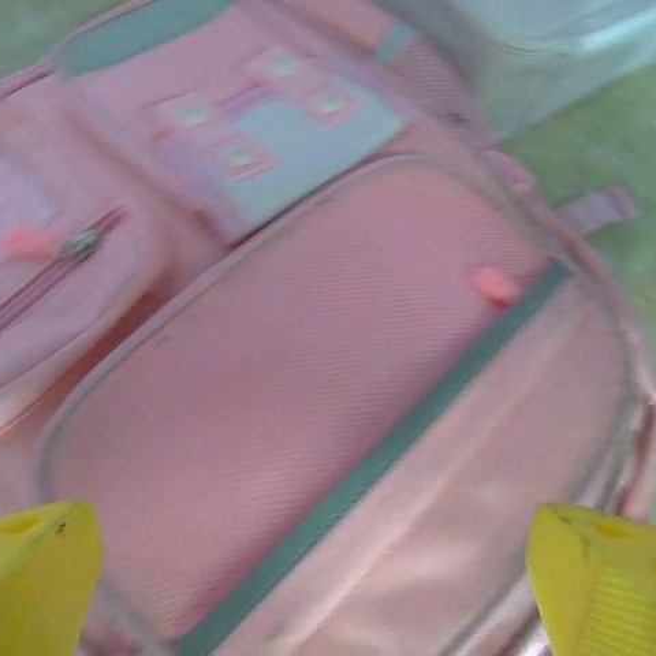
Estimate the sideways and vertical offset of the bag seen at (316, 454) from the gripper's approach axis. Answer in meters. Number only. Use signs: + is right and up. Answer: [0.001, -0.066]
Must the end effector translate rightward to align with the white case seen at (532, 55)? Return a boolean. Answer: true
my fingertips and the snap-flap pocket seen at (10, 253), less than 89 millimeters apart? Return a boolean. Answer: false
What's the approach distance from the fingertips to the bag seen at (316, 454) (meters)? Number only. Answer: 0.083
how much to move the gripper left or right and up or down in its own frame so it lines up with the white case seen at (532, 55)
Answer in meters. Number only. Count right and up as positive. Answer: [0.126, 0.060]
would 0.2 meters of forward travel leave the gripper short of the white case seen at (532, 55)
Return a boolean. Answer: true
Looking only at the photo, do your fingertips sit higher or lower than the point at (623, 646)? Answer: higher
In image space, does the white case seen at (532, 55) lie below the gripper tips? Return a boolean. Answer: false
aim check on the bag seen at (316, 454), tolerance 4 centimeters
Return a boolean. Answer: false
